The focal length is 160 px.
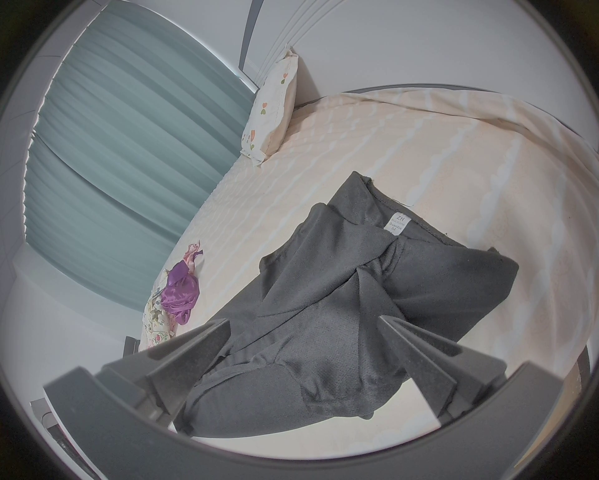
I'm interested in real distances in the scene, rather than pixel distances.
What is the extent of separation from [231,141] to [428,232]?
1599mm

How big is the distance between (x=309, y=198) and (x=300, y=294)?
6.61 inches

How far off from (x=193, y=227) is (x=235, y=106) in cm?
109.9

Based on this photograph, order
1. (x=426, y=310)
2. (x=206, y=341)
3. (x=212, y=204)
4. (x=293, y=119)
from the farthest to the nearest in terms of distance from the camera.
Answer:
(x=212, y=204) → (x=293, y=119) → (x=426, y=310) → (x=206, y=341)

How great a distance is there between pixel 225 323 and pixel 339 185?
0.774ft

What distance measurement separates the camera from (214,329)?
0.239 feet

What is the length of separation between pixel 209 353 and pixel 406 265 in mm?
159

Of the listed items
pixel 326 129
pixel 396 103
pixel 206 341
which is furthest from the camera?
pixel 326 129

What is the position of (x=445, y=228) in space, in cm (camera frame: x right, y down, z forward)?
(14.2, -1.1, 12.2)

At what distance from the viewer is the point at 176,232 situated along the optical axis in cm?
143.5

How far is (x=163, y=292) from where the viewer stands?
38.3 centimetres

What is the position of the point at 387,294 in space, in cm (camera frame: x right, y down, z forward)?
(6.8, 4.2, 11.0)

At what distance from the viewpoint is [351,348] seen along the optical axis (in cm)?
11.8

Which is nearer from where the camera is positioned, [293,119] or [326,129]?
[326,129]

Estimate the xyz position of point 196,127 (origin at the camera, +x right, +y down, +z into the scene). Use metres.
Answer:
(-0.863, -0.954, 1.053)

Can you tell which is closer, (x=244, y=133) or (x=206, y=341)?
(x=206, y=341)

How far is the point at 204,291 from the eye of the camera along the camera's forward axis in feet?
1.254

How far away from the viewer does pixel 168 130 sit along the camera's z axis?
95.8 cm

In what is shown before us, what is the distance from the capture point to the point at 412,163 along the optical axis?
0.174m

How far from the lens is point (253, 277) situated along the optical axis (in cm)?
27.3

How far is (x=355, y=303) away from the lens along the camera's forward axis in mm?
132

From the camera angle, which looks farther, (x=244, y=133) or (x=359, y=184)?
(x=244, y=133)

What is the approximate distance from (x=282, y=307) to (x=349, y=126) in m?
0.395
